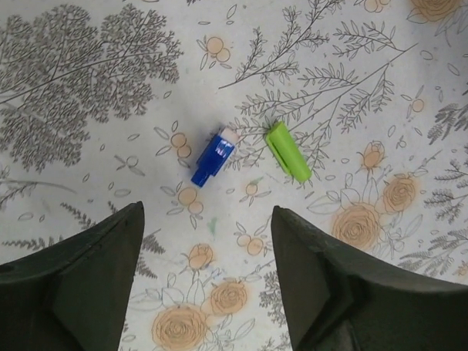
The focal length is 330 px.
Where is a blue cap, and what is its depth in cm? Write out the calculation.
Pixel: (220, 147)
Edges: (195, 183), (231, 131)
Size in the image = √((231 − 195)² + (183 − 131)²) = 63 px
Actual size ≈ 4.0 cm
Depth = focal length × actual size / size in the image = 330 × 4.0 / 63 = 21.0 cm
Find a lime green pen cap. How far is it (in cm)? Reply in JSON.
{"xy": [284, 147], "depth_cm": 21.1}
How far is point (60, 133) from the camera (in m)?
0.194
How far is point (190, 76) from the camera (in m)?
0.200
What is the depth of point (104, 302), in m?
0.100
